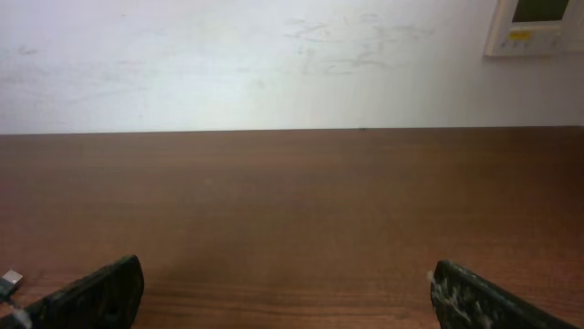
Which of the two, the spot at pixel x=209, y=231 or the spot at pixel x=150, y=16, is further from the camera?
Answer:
The spot at pixel x=150, y=16.
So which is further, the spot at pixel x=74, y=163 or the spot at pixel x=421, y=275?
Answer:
The spot at pixel x=74, y=163.
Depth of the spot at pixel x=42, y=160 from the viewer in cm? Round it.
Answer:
~55 cm.
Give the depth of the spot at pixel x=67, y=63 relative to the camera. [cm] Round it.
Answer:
~58 cm.
